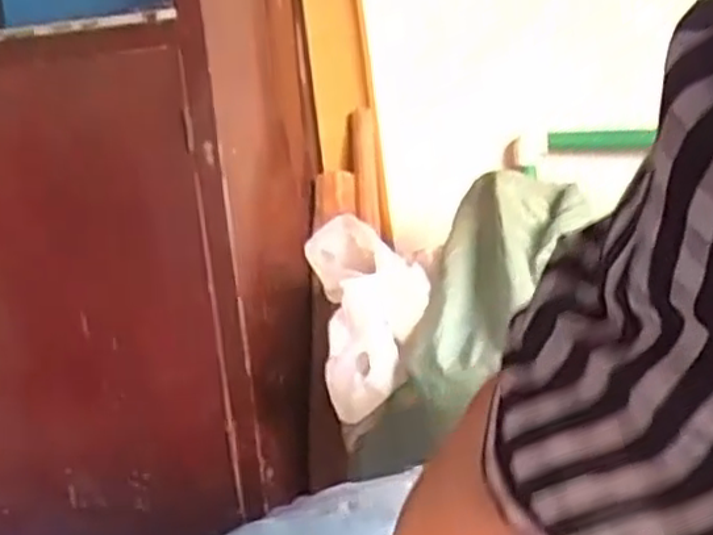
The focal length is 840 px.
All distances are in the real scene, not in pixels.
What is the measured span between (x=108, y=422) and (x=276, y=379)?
0.872 ft

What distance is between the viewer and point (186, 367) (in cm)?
119.9

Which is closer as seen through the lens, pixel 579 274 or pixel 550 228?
pixel 579 274

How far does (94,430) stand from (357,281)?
50.1cm

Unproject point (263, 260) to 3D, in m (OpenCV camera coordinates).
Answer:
(-0.160, -0.011, 1.448)

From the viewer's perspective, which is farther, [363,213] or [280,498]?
[363,213]

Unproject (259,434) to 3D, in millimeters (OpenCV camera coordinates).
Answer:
(-147, 254, 1260)

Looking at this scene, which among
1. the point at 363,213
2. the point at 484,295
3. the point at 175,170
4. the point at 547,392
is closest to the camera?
the point at 547,392

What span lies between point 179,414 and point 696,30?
1.099 meters

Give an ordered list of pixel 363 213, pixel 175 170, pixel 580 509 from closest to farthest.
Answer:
pixel 580 509 → pixel 175 170 → pixel 363 213

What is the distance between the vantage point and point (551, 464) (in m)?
0.296

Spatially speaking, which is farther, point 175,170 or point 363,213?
point 363,213

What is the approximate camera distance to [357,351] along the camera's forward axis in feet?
3.374

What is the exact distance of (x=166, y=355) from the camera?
1216 mm

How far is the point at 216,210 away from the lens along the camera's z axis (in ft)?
4.160

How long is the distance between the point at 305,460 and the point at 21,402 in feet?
1.957

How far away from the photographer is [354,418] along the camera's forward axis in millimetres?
1058

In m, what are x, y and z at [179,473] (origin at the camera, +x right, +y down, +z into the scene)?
(-0.268, 0.313, 1.253)

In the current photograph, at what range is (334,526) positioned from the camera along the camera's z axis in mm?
737

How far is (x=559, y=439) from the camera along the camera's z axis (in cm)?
29.5

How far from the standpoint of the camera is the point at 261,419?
1258 mm

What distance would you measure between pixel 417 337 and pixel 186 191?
1.396ft

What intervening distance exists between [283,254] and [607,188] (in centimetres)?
58.5
